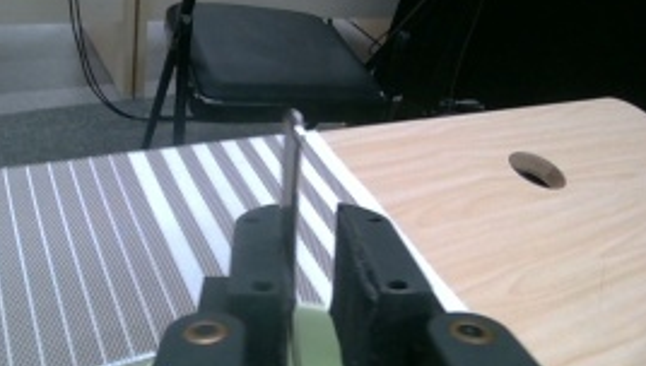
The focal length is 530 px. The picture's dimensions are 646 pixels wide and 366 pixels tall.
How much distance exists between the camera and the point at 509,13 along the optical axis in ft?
4.84

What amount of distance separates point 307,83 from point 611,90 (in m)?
0.75

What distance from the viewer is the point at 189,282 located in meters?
0.27

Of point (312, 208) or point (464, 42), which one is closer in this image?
point (312, 208)

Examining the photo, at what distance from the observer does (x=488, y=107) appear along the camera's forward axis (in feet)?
5.16

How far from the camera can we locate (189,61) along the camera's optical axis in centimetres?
89.0

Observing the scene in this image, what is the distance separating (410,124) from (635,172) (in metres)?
0.21

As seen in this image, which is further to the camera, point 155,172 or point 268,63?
point 268,63

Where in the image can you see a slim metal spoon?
(292, 186)

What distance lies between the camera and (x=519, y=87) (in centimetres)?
149.0

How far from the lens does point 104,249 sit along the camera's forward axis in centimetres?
27.1

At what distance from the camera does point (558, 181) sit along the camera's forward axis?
461 millimetres

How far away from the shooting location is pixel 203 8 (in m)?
1.11

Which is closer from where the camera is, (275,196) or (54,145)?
(275,196)

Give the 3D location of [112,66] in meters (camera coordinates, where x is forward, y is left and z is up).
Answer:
(1.491, 0.620, 0.344)

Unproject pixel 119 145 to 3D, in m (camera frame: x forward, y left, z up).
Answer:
(1.313, 0.530, 0.098)

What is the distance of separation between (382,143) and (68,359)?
0.954 feet

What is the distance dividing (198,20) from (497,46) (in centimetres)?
86.1
